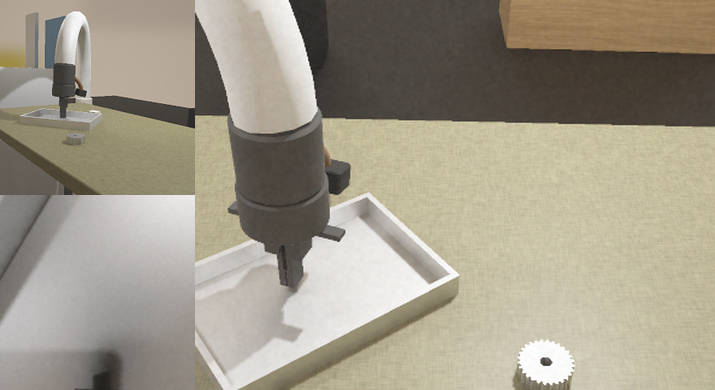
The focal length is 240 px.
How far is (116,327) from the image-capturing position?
3.31 inches

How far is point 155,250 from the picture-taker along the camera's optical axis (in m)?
0.078

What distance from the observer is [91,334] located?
86mm

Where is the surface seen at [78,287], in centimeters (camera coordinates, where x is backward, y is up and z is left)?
(-8.4, 0.1, 0.6)

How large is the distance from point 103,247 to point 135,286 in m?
0.016

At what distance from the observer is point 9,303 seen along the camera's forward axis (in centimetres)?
8.8

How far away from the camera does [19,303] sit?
88 millimetres

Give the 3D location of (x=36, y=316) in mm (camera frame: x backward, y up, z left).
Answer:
(-88, -9, 21)

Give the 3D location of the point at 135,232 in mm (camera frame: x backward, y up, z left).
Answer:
(-78, 19, -12)

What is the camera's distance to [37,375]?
0.091 m

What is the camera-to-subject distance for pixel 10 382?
0.093 metres

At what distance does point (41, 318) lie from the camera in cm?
8.8

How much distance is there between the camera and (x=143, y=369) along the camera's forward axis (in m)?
0.085
